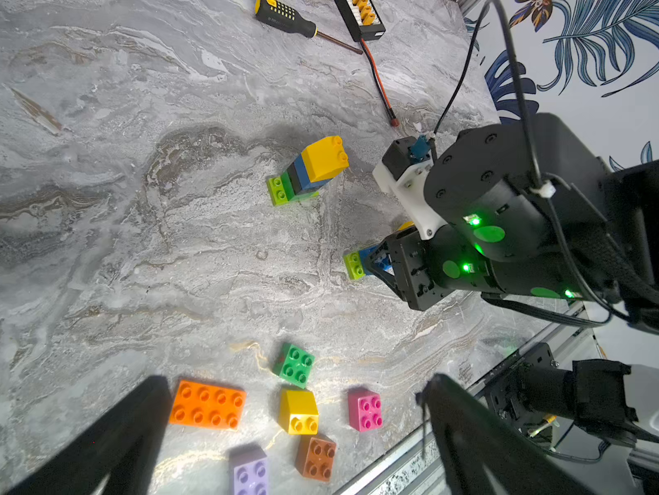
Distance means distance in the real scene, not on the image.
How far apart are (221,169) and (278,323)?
174 mm

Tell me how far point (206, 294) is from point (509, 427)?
25.8cm

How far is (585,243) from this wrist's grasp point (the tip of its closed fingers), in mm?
172

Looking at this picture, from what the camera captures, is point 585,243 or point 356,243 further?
point 356,243

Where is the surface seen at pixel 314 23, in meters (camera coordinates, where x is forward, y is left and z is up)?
(0.423, 0.024, 0.331)

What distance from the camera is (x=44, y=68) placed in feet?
0.741

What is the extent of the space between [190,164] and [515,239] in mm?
291

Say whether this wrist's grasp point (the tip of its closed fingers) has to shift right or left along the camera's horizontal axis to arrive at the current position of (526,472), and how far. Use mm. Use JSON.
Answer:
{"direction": "right", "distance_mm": 52}

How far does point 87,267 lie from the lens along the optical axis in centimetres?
22.2

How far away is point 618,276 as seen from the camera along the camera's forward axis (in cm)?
17.6

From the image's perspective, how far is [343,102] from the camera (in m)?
0.421

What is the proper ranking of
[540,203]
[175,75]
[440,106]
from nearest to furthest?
1. [540,203]
2. [175,75]
3. [440,106]

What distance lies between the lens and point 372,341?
367 mm

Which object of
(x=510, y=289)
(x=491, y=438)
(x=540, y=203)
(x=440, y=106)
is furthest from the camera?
(x=440, y=106)

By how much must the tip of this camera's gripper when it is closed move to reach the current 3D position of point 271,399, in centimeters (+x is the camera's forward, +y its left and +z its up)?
(19.2, 5.1, -10.1)

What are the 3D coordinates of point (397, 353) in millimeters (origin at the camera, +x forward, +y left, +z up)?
(385, -87, -131)

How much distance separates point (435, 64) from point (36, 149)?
0.658m

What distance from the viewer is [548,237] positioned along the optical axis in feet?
0.556

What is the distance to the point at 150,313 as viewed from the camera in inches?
9.54

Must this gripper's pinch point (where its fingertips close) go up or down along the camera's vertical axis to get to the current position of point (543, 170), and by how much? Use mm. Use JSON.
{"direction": "up", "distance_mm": 84}

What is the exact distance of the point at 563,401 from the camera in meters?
0.438

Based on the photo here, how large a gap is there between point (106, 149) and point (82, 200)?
2.06 inches

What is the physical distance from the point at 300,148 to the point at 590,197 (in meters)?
0.287

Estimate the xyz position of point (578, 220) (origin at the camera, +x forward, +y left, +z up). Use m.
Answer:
(0.161, -0.130, 0.014)

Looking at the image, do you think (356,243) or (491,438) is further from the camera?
(356,243)

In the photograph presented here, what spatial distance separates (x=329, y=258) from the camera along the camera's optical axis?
1.168 ft

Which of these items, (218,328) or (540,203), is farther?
(218,328)
